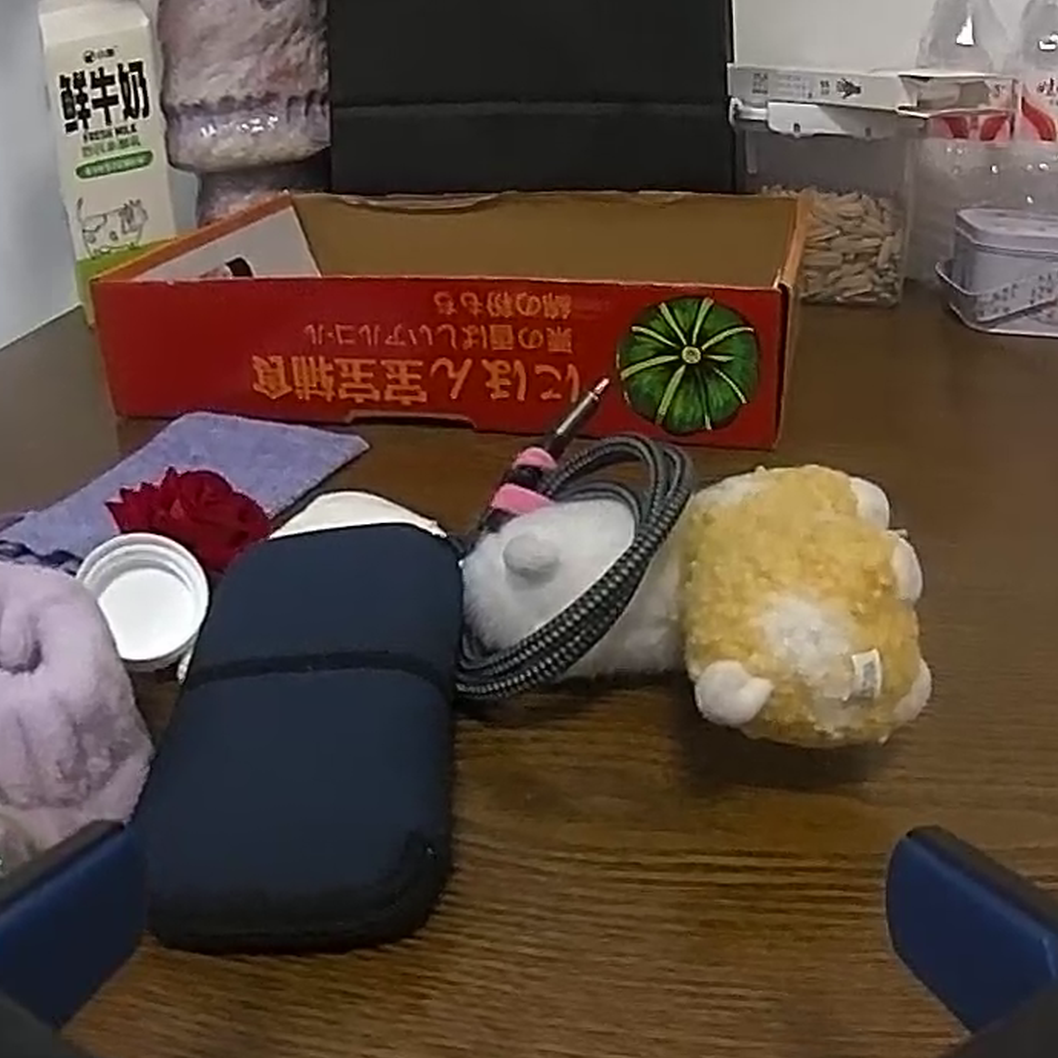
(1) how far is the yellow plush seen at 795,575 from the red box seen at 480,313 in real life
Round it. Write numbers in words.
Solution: Twenty-six centimetres.
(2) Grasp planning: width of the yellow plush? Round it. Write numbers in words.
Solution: Five centimetres.
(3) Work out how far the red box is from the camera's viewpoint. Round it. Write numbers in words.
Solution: Forty-seven centimetres.
